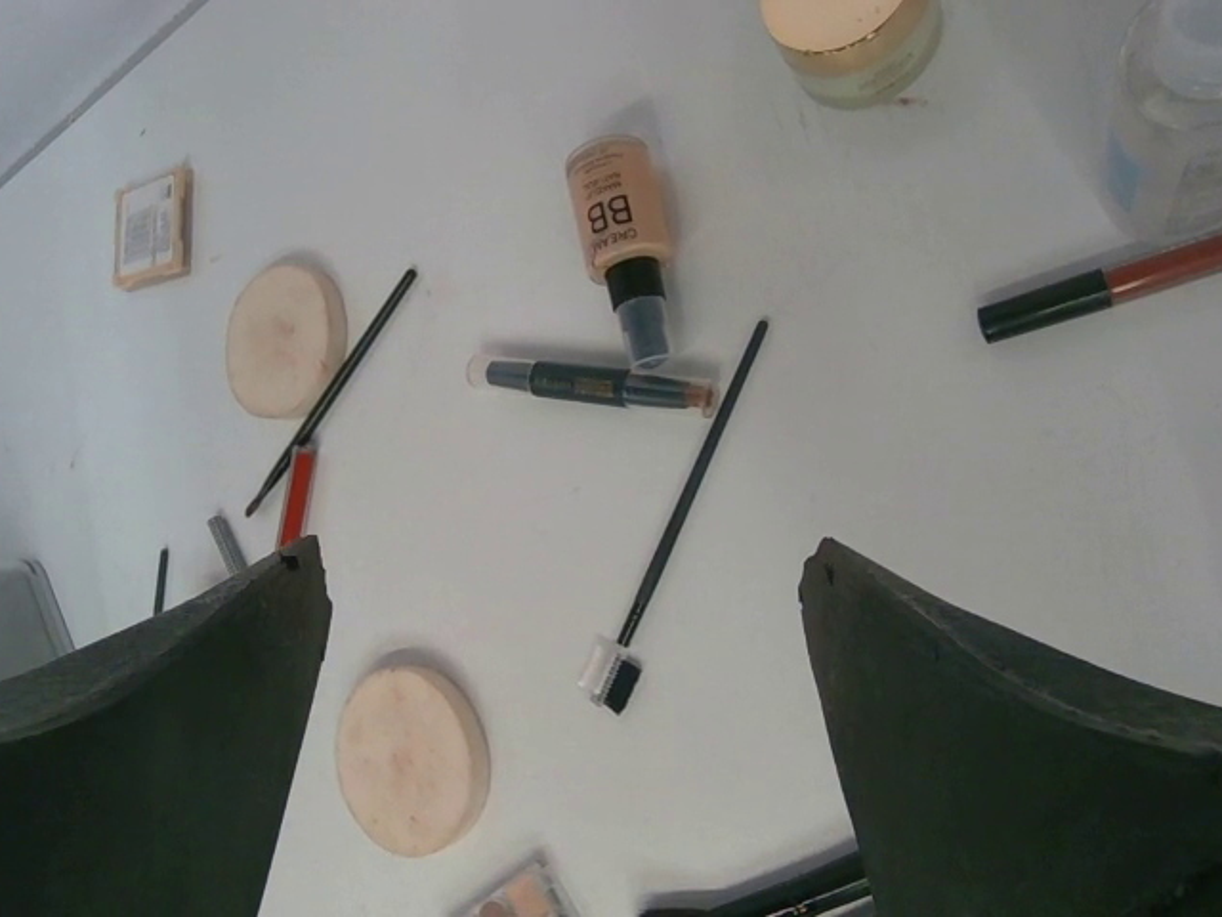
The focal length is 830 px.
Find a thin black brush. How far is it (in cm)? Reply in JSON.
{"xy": [610, 679], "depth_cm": 35.2}
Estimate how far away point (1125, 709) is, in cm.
7.5
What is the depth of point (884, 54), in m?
0.28
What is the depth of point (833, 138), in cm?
32.2
